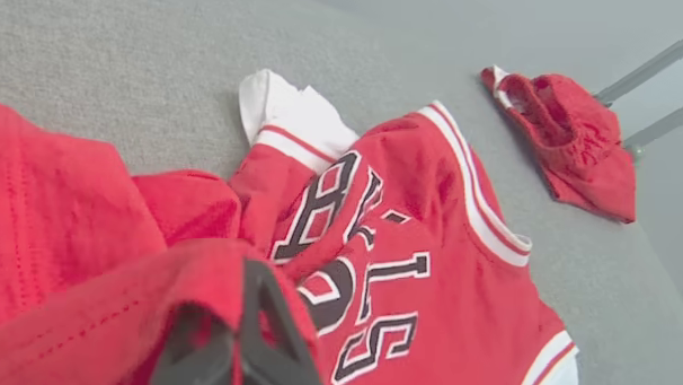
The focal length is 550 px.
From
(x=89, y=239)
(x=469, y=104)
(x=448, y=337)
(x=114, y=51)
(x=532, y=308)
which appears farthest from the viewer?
(x=469, y=104)

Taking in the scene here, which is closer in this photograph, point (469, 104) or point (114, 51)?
point (114, 51)

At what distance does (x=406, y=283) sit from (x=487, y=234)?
84 millimetres

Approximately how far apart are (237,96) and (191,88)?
0.099 ft

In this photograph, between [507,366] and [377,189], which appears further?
[507,366]

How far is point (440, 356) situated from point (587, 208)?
1.042 feet

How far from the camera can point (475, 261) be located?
13.21 inches

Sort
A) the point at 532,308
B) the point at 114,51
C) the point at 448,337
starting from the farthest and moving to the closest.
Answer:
1. the point at 532,308
2. the point at 448,337
3. the point at 114,51

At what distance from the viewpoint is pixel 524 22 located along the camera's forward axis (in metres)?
1.049

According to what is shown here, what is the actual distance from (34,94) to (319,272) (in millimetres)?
145

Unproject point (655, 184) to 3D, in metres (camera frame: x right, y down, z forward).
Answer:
(0.615, -0.012, 1.205)

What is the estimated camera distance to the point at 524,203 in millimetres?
470

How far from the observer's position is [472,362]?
1.012ft

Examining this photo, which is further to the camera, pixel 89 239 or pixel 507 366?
pixel 507 366

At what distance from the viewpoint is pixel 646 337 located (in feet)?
1.616

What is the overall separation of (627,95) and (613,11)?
25.6 centimetres

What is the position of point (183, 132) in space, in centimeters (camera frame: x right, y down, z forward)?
(-7.8, -3.0, 26.8)

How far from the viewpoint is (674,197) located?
3.847 ft

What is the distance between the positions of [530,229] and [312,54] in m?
0.212

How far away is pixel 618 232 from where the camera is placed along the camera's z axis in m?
0.576

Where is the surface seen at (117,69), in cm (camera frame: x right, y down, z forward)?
(-11.0, -6.1, 26.5)

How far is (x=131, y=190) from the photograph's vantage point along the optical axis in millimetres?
182

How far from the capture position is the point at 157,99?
0.270 m
